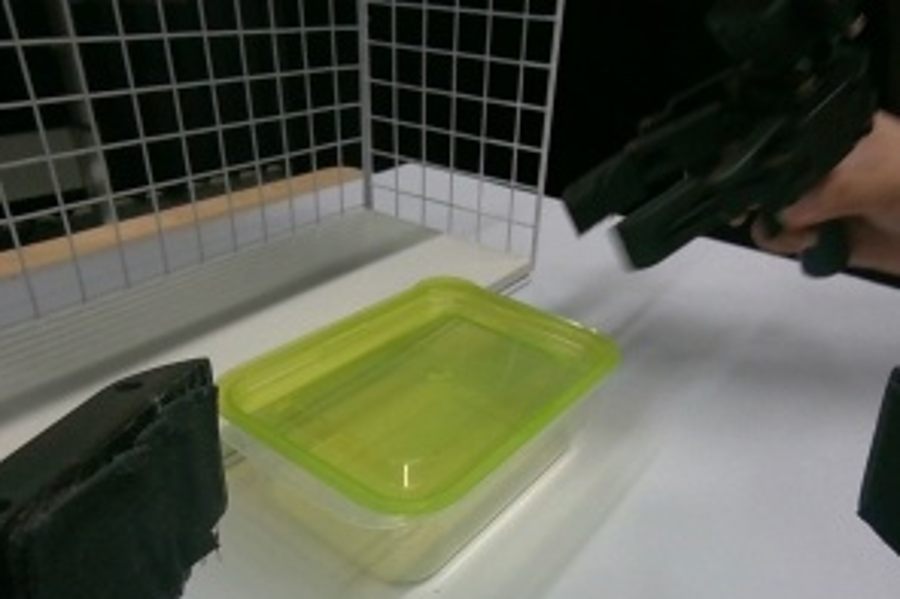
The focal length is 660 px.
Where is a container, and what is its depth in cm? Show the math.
Pixel: (424, 399)
Edges: (291, 513), (513, 301)
Size in pixels = √((513 − 291)² + (513 − 301)²) = 307 px
Actual size ≈ 14.1 cm
Depth = focal length × actual size ÷ size in pixels = 660 × 14.1 ÷ 307 = 30.3 cm
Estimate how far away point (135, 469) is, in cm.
7.1
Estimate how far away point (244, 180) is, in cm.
53.1
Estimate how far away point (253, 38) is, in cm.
47.5
